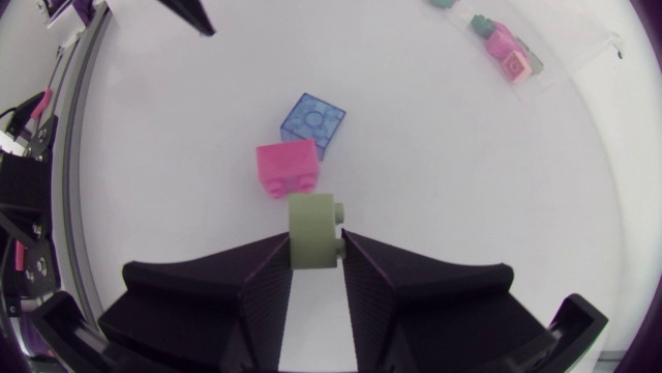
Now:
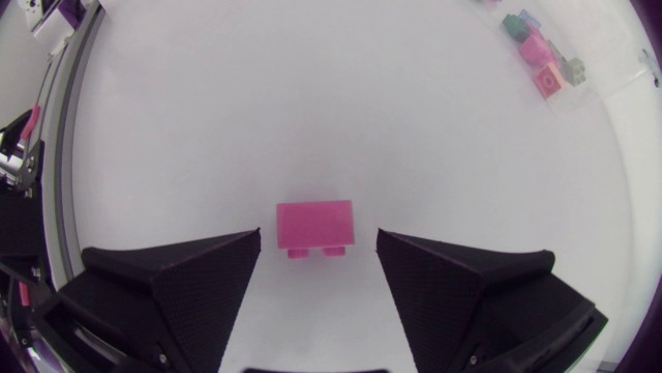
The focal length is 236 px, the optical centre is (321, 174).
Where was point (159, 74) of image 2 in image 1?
[167, 64]
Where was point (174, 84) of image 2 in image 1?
[180, 71]
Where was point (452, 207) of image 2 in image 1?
[415, 167]
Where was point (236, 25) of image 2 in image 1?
[233, 26]
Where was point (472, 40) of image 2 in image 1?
[438, 37]
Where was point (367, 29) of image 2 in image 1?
[342, 29]
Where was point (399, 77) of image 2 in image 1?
[367, 65]
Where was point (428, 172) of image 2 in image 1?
[391, 137]
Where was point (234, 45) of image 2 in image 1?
[231, 41]
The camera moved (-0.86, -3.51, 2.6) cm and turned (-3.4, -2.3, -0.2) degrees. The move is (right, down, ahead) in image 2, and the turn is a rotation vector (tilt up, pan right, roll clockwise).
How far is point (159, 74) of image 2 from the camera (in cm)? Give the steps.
Same point in image 1: (167, 64)
Lens distortion: too large to triangulate
Depth ≈ 14.6 cm
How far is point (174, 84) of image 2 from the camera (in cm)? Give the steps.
Same point in image 1: (180, 71)
Lens distortion: too large to triangulate
Depth ≈ 14.3 cm
